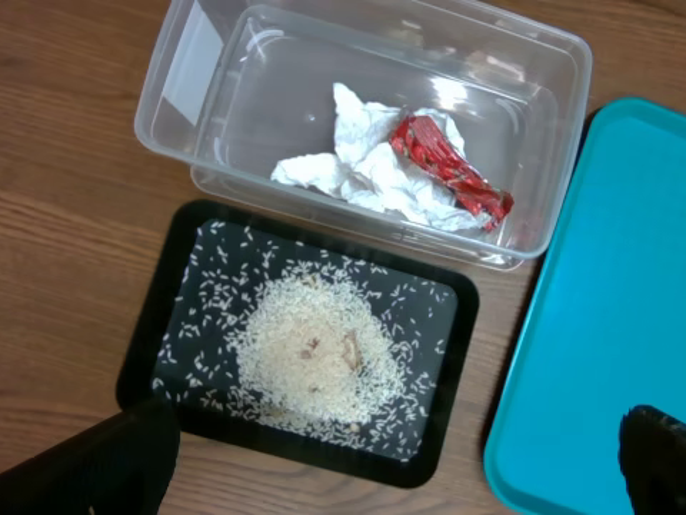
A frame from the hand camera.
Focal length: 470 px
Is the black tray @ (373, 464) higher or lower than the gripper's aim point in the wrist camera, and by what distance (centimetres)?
Down: 27.7 centimetres
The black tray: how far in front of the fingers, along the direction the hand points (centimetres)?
22.3 centimetres
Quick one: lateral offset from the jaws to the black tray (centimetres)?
Left: 2.5 centimetres
